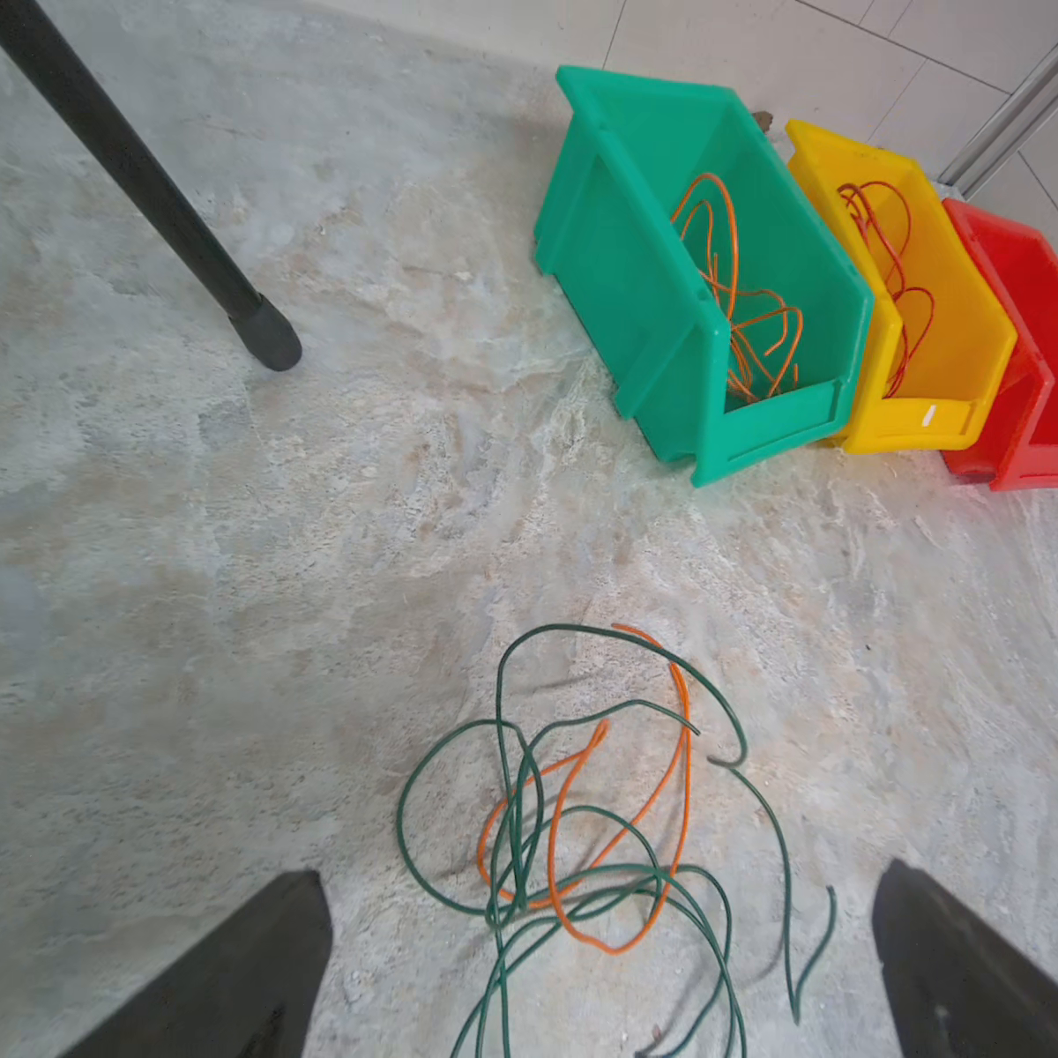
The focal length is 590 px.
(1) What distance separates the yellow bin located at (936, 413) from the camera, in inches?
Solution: 13.9 in
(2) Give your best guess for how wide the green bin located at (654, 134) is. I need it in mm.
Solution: 129 mm
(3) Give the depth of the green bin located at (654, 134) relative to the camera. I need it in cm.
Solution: 31.1 cm
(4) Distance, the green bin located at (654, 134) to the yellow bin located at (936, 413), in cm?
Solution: 21.9 cm
